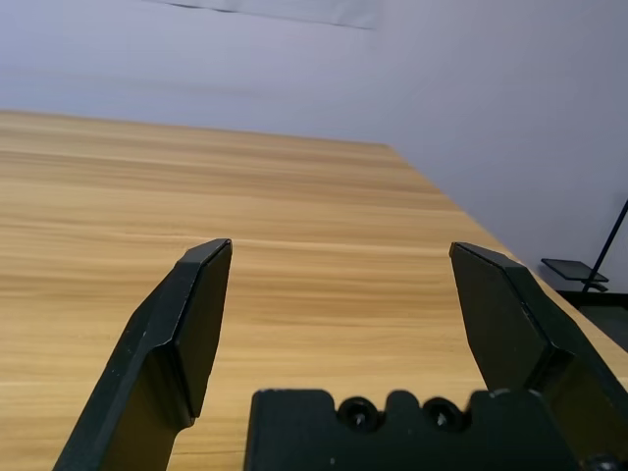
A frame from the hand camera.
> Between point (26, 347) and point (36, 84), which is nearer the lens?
point (26, 347)
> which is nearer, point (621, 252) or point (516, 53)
point (516, 53)
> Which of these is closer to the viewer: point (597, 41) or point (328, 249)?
point (328, 249)
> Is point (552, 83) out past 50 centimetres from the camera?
yep
